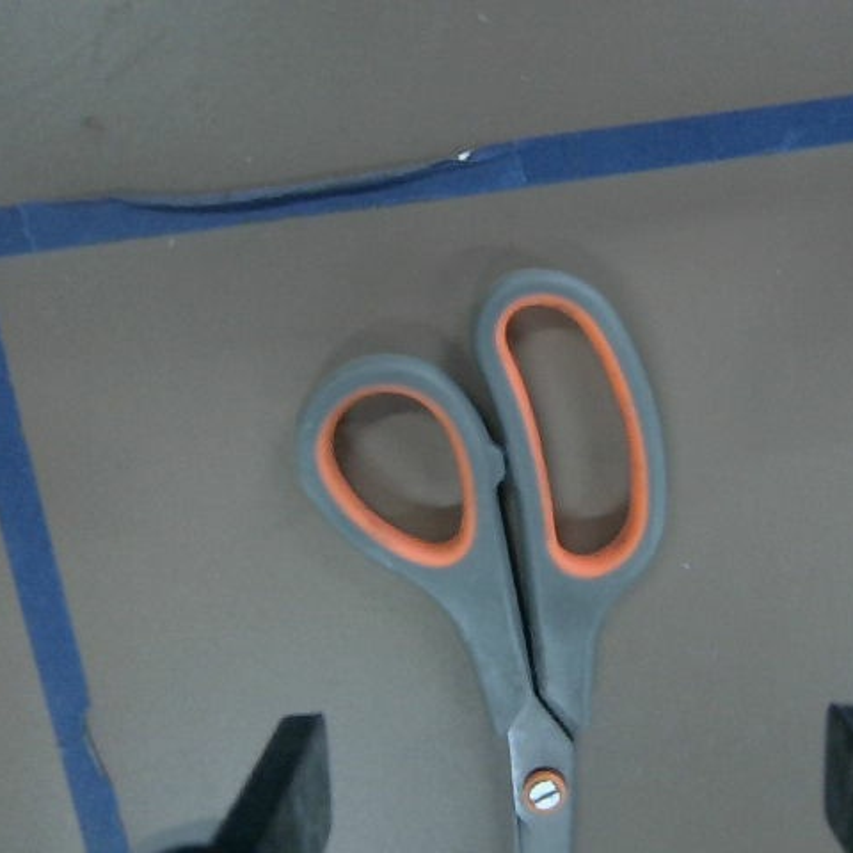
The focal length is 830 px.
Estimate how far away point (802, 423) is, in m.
0.193
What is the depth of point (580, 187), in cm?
17.8
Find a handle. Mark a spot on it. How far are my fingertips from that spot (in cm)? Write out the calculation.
Where the fingertips would meet: pixel (571, 726), depth ~ 16.0 cm
Handle: pixel (574, 587), depth ~ 18.8 cm
Forward = object depth - fingertip depth = 18.8 - 16.0 = 2.8 cm
Right of the fingertips ~ 0.3 cm
Down from the fingertips ~ -2.2 cm
Straight-line distance = sqrt(forward**2 + right**2 + down**2) = sqrt(2.8**2 + 0.3**2 + (-2.2)**2) = 3.6 cm
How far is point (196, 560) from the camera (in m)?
0.186
